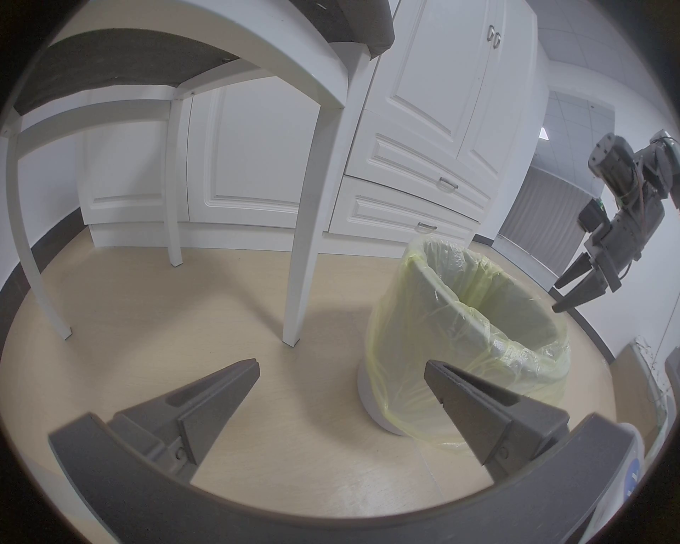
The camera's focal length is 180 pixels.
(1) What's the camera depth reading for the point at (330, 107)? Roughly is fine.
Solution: 13 cm
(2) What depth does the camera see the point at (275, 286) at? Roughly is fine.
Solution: 43 cm
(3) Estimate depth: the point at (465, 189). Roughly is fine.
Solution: 62 cm
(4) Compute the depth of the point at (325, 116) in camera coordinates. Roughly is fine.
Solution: 14 cm
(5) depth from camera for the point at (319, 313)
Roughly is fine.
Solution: 40 cm
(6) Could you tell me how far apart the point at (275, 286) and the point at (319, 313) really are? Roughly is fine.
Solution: 13 cm
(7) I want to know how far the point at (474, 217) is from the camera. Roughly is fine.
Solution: 74 cm
